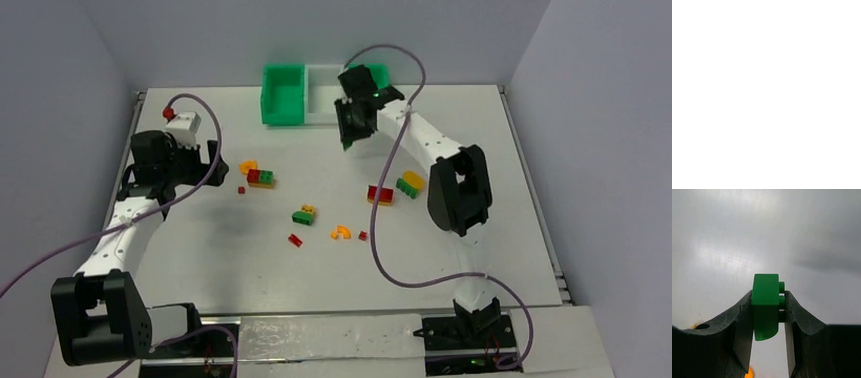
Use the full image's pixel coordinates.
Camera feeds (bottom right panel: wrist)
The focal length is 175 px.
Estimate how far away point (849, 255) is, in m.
0.215
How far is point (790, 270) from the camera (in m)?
0.231
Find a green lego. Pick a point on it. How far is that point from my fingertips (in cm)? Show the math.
Where the fingertips would meet: pixel (769, 294), depth ≈ 14.9 cm
Green lego: pixel (765, 304), depth ≈ 12.1 cm
Forward = object depth - fingertip depth = 12.1 - 14.9 = -2.8 cm
Right of the fingertips ≈ -0.2 cm
Down from the fingertips ≈ 0.4 cm
Distance = √(forward² + right² + down²) = √((-2.8)² + (-0.2)² + 0.4²) = 2.8 cm
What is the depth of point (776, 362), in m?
0.287
